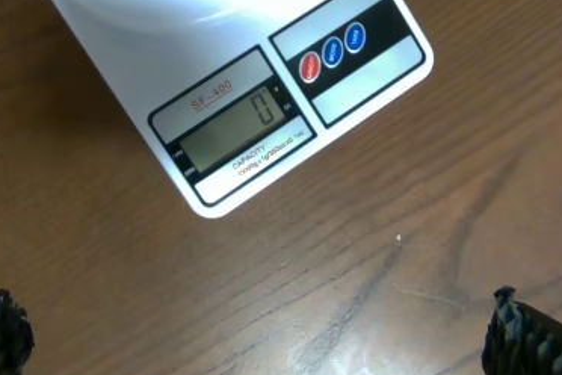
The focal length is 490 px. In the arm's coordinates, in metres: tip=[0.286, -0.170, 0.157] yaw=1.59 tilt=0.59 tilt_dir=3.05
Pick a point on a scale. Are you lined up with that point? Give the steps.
Scale: at (251, 37)
Spot straight below the gripper: (234, 260)
Offset right in the picture ~ 0.006 m
Offset up in the picture ~ 0.113 m
Picture right, in the arm's axes = (cos(yaw), sin(yaw)) = (cos(1.59), sin(1.59)) = (-0.019, 1.000)
Picture up, in the arm's axes = (-sin(yaw), cos(yaw)) = (-1.000, -0.019)
Move = offset right * picture right + offset up * picture up = 0.006 * (-0.019, 1.000) + 0.113 * (-1.000, -0.019) = (-0.113, 0.004) m
New position = tip + move = (0.286, -0.170) + (-0.113, 0.004) = (0.173, -0.166) m
Distance to move = sqrt((-0.113)**2 + 0.004**2) = 0.113 m
Lined up (within 0.02 m)? 0.113 >= 0.02, so no
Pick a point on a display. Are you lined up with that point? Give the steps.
Display: at (254, 112)
Spot straight below the gripper: (234, 260)
Offset right in the picture ~ 0.008 m
Offset up in the picture ~ 0.075 m
Picture right, in the arm's axes = (cos(yaw), sin(yaw)) = (cos(1.59), sin(1.59)) = (-0.019, 1.000)
Picture up, in the arm's axes = (-sin(yaw), cos(yaw)) = (-1.000, -0.019)
Move = offset right * picture right + offset up * picture up = 0.008 * (-0.019, 1.000) + 0.075 * (-1.000, -0.019) = (-0.075, 0.007) m
New position = tip + move = (0.286, -0.170) + (-0.075, 0.007) = (0.211, -0.163) m
Distance to move = sqrt((-0.075)**2 + 0.007**2) = 0.075 m
Lined up (within 0.02 m)? 0.075 >= 0.02, so no
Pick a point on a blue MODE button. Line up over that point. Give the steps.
Blue MODE button: at (355, 35)
Spot straight below the gripper: (234, 260)
Offset right in the picture ~ 0.060 m
Offset up in the picture ~ 0.117 m
Picture right, in the arm's axes = (cos(yaw), sin(yaw)) = (cos(1.59), sin(1.59)) = (-0.019, 1.000)
Picture up, in the arm's axes = (-sin(yaw), cos(yaw)) = (-1.000, -0.019)
Move = offset right * picture right + offset up * picture up = 0.060 * (-0.019, 1.000) + 0.117 * (-1.000, -0.019) = (-0.118, 0.058) m
New position = tip + move = (0.286, -0.170) + (-0.118, 0.058) = (0.168, -0.112) m
Distance to move = sqrt((-0.118)**2 + 0.058**2) = 0.131 m
Lined up to begin with (within 0.02 m)? 0.131 >= 0.02, so no
